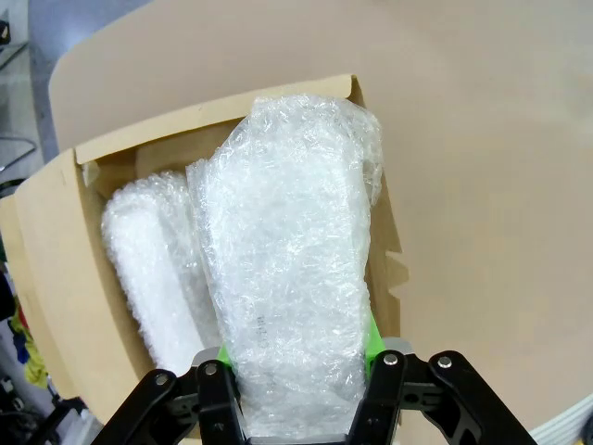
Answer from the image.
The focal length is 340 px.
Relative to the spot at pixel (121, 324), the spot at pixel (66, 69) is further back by 0.048 metres.
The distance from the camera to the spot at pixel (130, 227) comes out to 0.194 metres.
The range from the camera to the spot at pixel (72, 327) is 0.223 metres.
